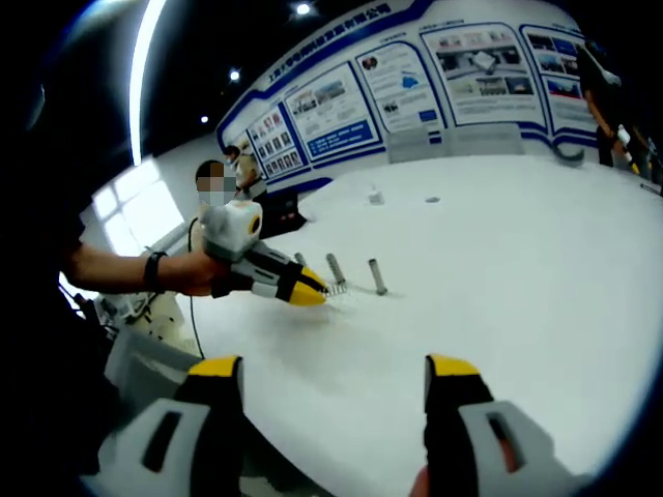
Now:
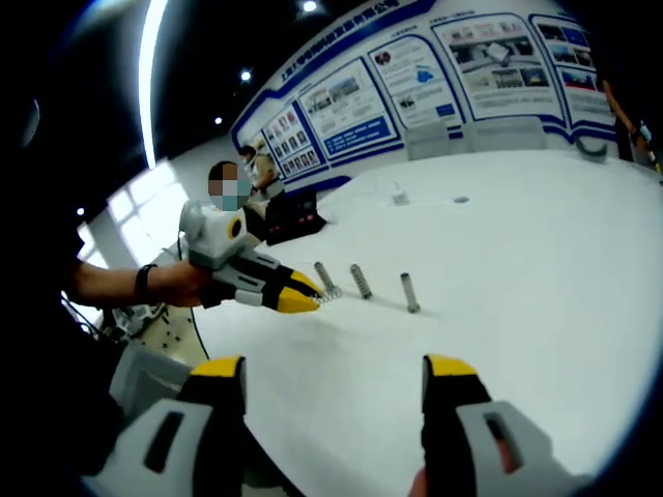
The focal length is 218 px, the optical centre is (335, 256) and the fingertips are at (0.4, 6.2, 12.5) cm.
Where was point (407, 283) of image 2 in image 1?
[375, 268]
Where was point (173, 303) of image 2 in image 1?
[183, 292]
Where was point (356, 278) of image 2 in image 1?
[331, 265]
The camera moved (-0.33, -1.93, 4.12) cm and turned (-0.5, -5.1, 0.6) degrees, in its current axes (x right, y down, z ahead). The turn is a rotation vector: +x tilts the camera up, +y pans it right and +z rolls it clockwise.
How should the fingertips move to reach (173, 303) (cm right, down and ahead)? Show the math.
Match in image 1: (183, 292)
Lens distortion: too large to triangulate
Depth ~ 23.5 cm
Right of the camera ~ -22.3 cm
Down from the camera ~ 6.5 cm
Offset = (right, down, depth) - fingertips = (-22.3, 6.5, 23.5) - (0.4, 6.2, 12.5) = (-22.7, 0.3, 11.0) cm
Between the fingers? no
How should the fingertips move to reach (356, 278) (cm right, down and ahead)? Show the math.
Match in image 1: (331, 265)
Lens distortion: small
Corrected for the turn = (331, 265) rotated by (0.5, 5.1, -0.6) degrees = (351, 263)
Shift in y = 263 - 278 = -15 px
Pixels from centre = 263 - 256 = 7 px
Depth = (focal length * move down - pixels from centre * move ahead) / shift = (218 * (-1.93) - 7 * 4.12) / (-15) = (-420.74 - 28.84) / (-15) = -449.58 / (-15) = 30.0 cm
Right of the camera = (x - centre x) * depth / focal length = (356 - 335) * 30.0 / 218 = 2.9 cm
Down from the camera = (y - centre y) * depth / focal length = (278 - 256) * 30.0 / 218 = 3.0 cm
Offset = (right, down, depth) - fingertips = (2.9, 3.0, 30.0) - (0.4, 6.2, 12.5) = (2.5, -3.2, 17.5) cm
Between the fingers? no
